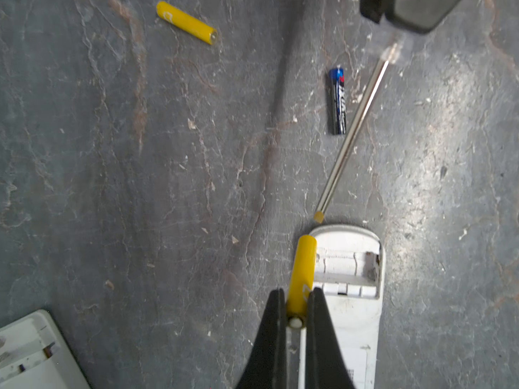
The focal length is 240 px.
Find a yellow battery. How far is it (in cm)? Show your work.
Location: (306, 252)
Endpoints: (293, 327), (310, 235)
Size in the image = sqrt((310 - 293)^2 + (327 - 235)^2) = 94 px
Actual size ≈ 4.2 cm
Distance = focal length * actual size / size in the image = 240 * 4.2 / 94 = 10.7 cm
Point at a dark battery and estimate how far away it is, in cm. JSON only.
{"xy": [337, 77], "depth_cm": 16.1}
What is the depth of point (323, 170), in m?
0.18
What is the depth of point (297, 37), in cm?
17.0
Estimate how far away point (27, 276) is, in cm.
20.0
